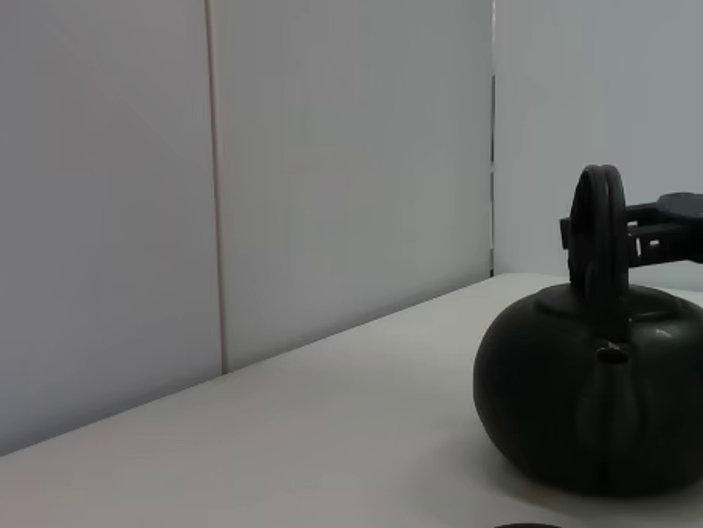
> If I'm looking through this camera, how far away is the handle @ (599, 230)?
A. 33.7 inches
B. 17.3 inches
B. 17.3 inches
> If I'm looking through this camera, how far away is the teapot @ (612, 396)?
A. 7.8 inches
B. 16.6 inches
B. 16.6 inches
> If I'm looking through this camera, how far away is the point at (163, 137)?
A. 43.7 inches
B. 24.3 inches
B. 24.3 inches
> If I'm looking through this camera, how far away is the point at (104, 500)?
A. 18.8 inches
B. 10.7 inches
A. 18.8 inches
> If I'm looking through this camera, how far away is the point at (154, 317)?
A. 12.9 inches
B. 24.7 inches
B. 24.7 inches
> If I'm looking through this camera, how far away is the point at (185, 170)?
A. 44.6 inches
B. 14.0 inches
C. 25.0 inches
C. 25.0 inches
